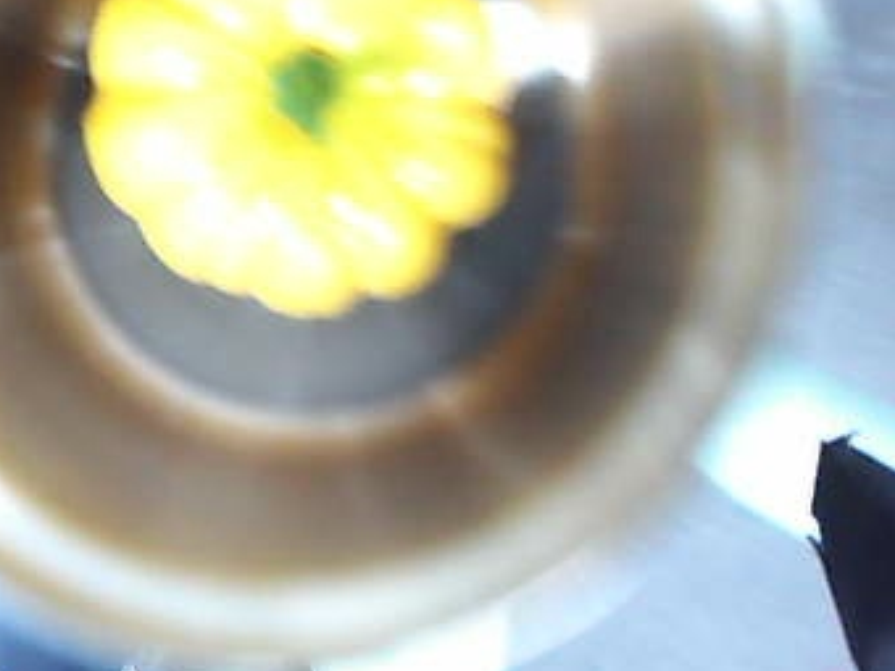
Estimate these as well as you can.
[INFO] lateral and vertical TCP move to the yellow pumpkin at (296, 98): 1.4 centimeters to the left, 1.4 centimeters up.
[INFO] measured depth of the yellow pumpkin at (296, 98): 20.4 centimeters.
